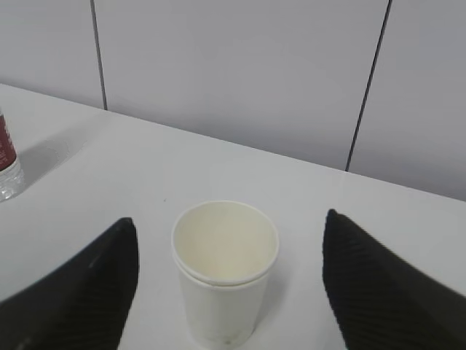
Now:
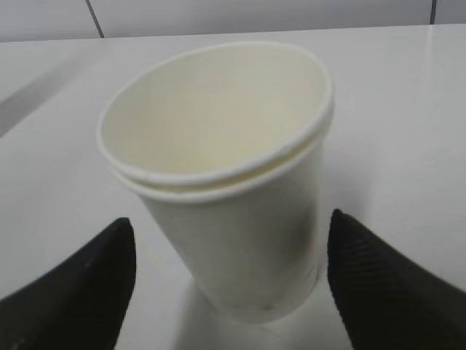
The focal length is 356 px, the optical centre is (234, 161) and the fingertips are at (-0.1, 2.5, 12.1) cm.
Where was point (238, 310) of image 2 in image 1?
[211, 341]
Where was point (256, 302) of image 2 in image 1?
[222, 339]
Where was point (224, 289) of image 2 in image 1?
[207, 330]
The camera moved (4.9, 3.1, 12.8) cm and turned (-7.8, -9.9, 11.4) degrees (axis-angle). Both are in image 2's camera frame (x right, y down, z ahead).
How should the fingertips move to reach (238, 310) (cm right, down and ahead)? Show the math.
Match in image 1: (211, 341)
Lens distortion: small
Corrected for the turn = (211, 341) rotated by (7.8, 9.9, -11.4) degrees = (302, 281)
Shift in x = 302 - 238 = 64 px
Pixels from centre = 302 - 234 = 68 px
Depth = (focal length * move right - pixels from centre * move ahead) / shift = (356 * 4.9 - 68 * 12.8) / 64 = (1744.4 - 870.4) / 64 = 874 / 64 = 13.7 cm
Right of the camera = (x - centre x) * depth / focal length = (238 - 234) * 13.7 / 356 = 0.2 cm
Down from the camera = (y - centre y) * depth / focal length = (310 - 161) * 13.7 / 356 = 5.7 cm
From the fingertips = (right, down, depth) - fingertips = (0.2, 5.7, 13.7) - (-0.1, 2.5, 12.1) = (0.3, 3.2, 1.6) cm
Between the fingers? no
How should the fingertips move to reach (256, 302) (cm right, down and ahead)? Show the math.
Match in image 1: (222, 339)
Lens distortion: small
Corrected for the turn = (222, 339) rotated by (7.8, 9.9, -11.4) degrees = (312, 278)
Shift in x = 312 - 256 = 56 px
Pixels from centre = 312 - 234 = 78 px
Depth = (focal length * move right - pixels from centre * move ahead) / shift = (356 * 4.9 - 78 * 12.8) / 56 = (1744.4 - 998.4) / 56 = 746 / 56 = 13.3 cm
Right of the camera = (x - centre x) * depth / focal length = (256 - 234) * 13.3 / 356 = 0.8 cm
Down from the camera = (y - centre y) * depth / focal length = (302 - 161) * 13.3 / 356 = 5.3 cm
From the fingertips = (right, down, depth) - fingertips = (0.8, 5.3, 13.3) - (-0.1, 2.5, 12.1) = (0.9, 2.8, 1.2) cm
Between the fingers? no
